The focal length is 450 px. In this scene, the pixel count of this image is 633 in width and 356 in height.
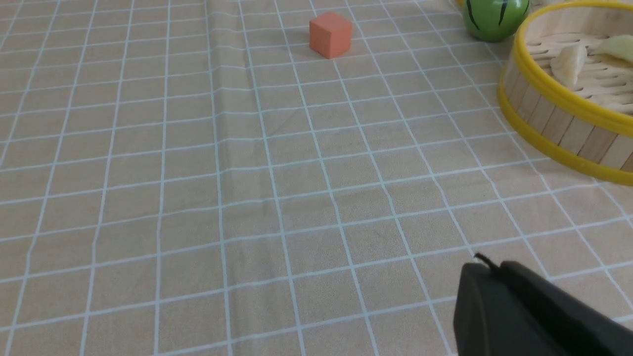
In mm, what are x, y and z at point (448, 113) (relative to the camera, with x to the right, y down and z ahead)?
(135, -72, 464)

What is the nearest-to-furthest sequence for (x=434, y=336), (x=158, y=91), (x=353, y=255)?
1. (x=434, y=336)
2. (x=353, y=255)
3. (x=158, y=91)

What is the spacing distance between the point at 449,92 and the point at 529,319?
43.3 centimetres

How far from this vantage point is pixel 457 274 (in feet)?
1.113

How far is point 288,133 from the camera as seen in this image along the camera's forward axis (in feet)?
1.451

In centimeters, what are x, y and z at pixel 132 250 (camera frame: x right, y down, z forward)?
(-14.5, 5.3, 34.9)

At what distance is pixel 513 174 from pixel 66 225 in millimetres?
387

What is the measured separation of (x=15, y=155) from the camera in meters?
0.419

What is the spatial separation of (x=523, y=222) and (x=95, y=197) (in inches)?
14.31

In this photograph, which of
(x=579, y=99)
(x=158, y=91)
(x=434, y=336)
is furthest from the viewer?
(x=158, y=91)

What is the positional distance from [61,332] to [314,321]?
17.3 centimetres

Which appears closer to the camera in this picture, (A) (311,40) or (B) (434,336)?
(B) (434,336)

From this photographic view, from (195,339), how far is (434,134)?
0.946ft

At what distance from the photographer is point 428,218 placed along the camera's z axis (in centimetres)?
37.4

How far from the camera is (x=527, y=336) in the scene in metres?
0.079

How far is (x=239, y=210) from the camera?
1.237 feet

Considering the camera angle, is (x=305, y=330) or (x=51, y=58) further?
(x=51, y=58)

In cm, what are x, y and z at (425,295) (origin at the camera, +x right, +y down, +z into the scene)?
(7.7, 8.2, 32.7)

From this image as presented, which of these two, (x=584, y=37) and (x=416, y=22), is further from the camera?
(x=416, y=22)

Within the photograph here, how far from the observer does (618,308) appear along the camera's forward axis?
322 mm

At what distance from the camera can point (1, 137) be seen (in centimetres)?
43.5

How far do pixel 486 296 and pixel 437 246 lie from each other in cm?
27.0

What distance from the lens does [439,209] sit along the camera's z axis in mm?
381
